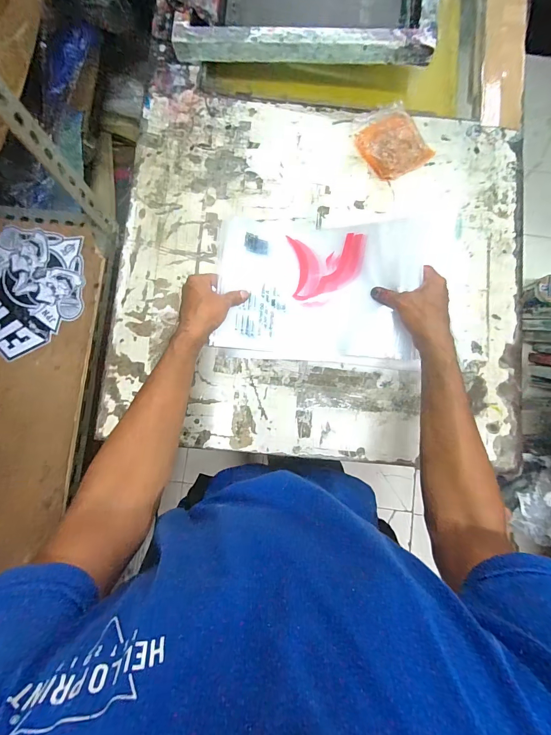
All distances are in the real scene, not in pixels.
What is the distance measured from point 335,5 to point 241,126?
0.28 meters

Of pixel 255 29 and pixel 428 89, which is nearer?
pixel 255 29

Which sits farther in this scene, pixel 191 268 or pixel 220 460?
pixel 220 460

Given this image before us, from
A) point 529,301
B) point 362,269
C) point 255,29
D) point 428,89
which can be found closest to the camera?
point 362,269

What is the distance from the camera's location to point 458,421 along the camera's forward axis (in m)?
0.41

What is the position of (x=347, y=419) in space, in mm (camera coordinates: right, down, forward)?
(121, 88, 580)

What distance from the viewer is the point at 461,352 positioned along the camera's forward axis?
594mm

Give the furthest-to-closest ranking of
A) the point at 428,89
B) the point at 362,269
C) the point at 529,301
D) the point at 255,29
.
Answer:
the point at 529,301 > the point at 428,89 > the point at 255,29 > the point at 362,269

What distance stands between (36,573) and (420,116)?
0.87 metres

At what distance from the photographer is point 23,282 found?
0.54m

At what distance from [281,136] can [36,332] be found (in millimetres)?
544

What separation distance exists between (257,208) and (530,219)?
1604 mm

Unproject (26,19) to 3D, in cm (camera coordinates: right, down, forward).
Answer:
(-35.4, -49.5, 47.8)

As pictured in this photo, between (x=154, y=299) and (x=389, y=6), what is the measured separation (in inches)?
26.24

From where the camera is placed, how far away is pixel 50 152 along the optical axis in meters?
0.41

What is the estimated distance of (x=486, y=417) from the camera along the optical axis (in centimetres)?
58.0

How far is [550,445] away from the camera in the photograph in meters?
1.24

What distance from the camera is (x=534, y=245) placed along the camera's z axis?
138.1 cm

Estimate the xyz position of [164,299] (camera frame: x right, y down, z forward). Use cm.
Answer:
(-19.5, -11.8, 59.2)

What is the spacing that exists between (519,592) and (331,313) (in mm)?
395

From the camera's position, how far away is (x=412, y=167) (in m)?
0.61

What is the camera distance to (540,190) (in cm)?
153.6

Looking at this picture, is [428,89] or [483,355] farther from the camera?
[428,89]
